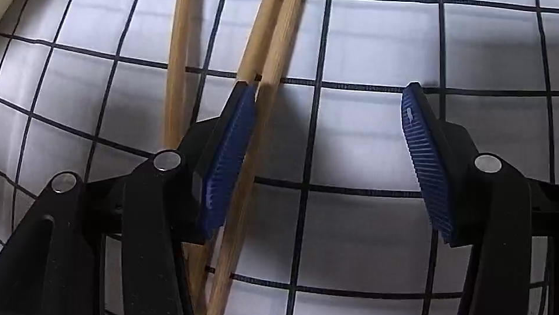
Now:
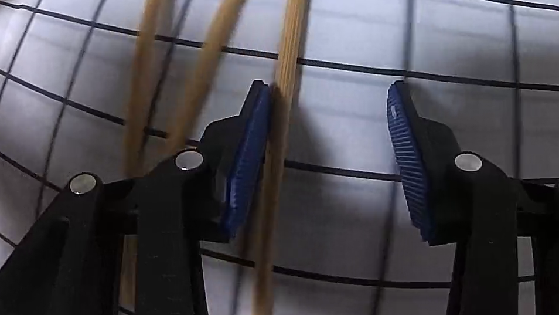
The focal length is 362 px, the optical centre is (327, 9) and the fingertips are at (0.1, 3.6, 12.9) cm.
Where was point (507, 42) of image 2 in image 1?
[535, 51]
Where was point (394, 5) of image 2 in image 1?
[425, 22]
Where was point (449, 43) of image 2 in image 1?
[479, 56]
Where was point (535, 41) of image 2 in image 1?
out of view
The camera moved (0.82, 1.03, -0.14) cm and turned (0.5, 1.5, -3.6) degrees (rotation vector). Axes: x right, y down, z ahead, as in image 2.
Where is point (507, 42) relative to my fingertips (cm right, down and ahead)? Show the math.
Same point in image 1: (535, 51)
Lens distortion: too large to triangulate
Estimated depth ≈ 13.7 cm
Right of the camera ≈ 7.5 cm
Down from the camera ≈ 1.4 cm
Offset = (right, down, depth) − fingertips = (7.5, 1.4, 13.7) − (0.1, 3.6, 12.9) = (7.4, -2.2, 0.8) cm
Between the fingers? no
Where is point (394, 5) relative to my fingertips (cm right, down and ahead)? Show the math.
Same point in image 1: (425, 22)
Lens distortion: small
Corrected for the turn = (425, 22) rotated by (-0.5, -1.5, 3.6) degrees = (414, 31)
Disparity in y = 31 − 5 = 26 px
Pixels from centre = 31 − 9 = 22 px
Depth = (focal length × move down − pixels from centre × move ahead) ÷ disparity = (362 × 1.03 − 22 × (-0.14)) ÷ 26 = (372.86 − (-3.08)) ÷ 26 = 375.94 ÷ 26 = 14.5 cm
Right of the camera = (x − centre x) × depth ÷ focal length = (394 − 327) × 14.5 ÷ 362 = 2.7 cm
Down from the camera = (y − centre y) × depth ÷ focal length = (5 − 9) × 14.5 ÷ 362 = -0.2 cm
Offset = (right, down, depth) − fingertips = (2.7, -0.2, 14.5) − (0.1, 3.6, 12.9) = (2.6, -3.8, 1.6) cm
Between the fingers? no
